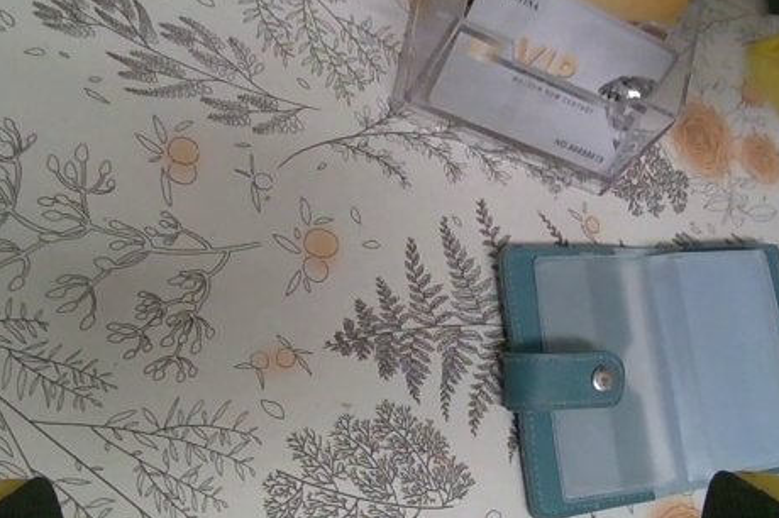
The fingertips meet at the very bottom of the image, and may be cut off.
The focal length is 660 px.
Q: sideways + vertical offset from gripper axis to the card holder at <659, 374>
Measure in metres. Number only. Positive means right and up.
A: [0.117, -0.087]
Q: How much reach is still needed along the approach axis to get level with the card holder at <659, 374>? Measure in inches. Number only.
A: 6.1
